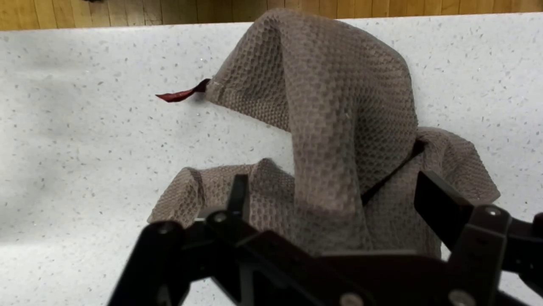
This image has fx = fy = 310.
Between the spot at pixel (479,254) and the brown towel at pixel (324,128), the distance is 8.3 centimetres.
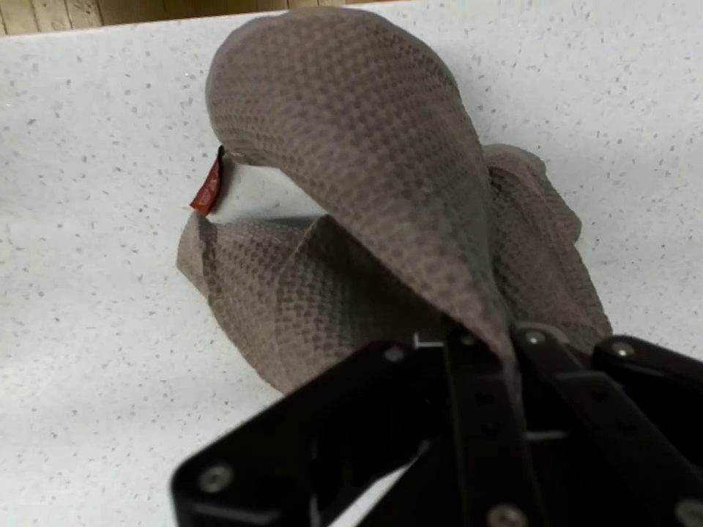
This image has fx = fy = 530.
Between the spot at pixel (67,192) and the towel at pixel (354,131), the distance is 21.0 centimetres.
